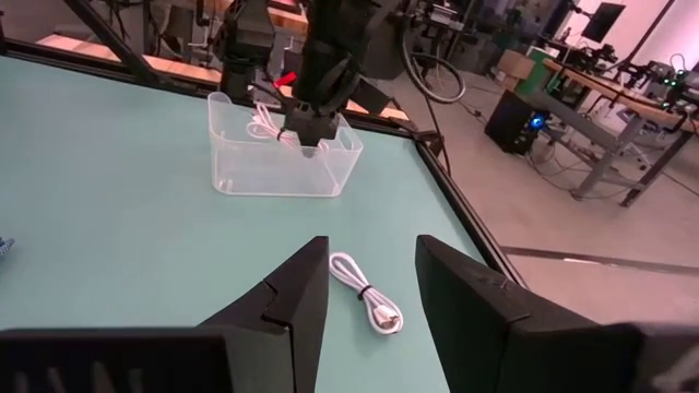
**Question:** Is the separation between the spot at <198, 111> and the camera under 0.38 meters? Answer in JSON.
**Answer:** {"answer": false}

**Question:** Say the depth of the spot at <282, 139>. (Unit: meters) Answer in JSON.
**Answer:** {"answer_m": 0.413}

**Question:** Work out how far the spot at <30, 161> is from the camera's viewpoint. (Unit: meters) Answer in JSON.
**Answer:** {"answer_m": 0.391}

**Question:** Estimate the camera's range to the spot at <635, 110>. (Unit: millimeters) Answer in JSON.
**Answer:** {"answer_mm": 2594}

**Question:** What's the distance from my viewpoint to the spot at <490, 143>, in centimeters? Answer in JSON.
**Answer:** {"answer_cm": 337.7}

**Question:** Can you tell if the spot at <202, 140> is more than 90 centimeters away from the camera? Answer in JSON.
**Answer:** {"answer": false}

